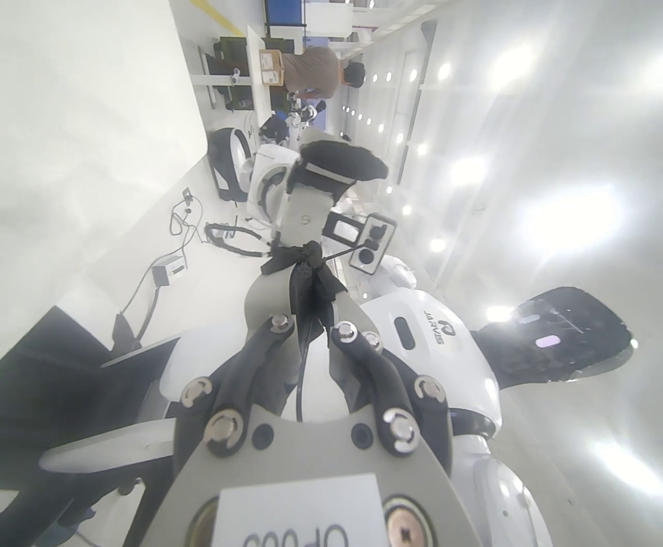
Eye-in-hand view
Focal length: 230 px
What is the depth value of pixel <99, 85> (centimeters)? 34.5cm.
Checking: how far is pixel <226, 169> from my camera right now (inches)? 89.6in.
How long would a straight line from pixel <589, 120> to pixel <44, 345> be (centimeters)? 460.0cm.
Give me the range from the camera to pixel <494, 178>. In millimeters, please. 3647mm.
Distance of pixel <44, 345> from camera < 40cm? No.
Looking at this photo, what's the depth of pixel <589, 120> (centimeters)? 259.6cm.
